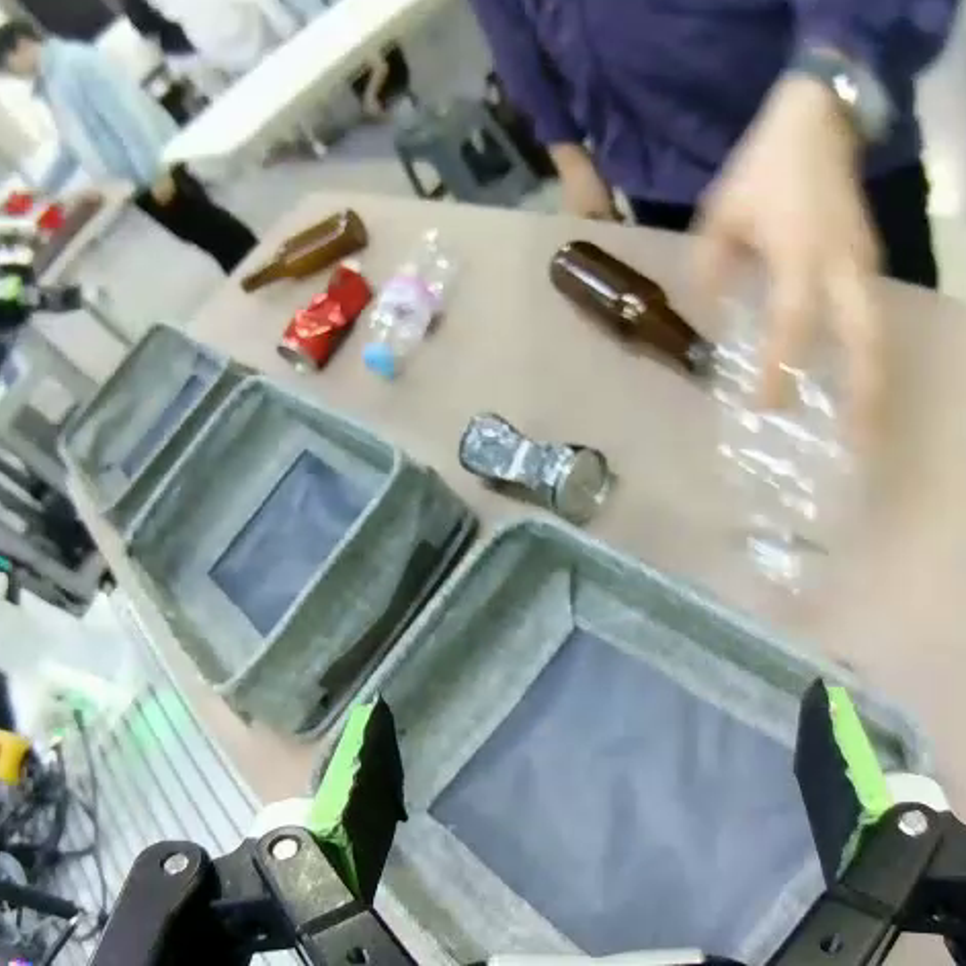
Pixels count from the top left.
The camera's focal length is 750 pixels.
Suppose a sound pulse were emitted from the camera. Which would it hit sooner, the crushed red can at column 323, row 316 or the crushed silver can at column 530, row 462?
=> the crushed silver can
If this photo were printed on thin paper and viewed from the front, which side would the crushed red can at column 323, row 316 be on, right or left?
=> left
If this photo were printed as a transparency, would the crushed red can at column 323, row 316 appear on the right or left when viewed face-down?
=> right
Suppose a lens blur is added that grows stronger with distance from the camera. Which of the crushed red can at column 323, row 316 or the crushed silver can at column 530, row 462 would be less blurred?
=> the crushed silver can
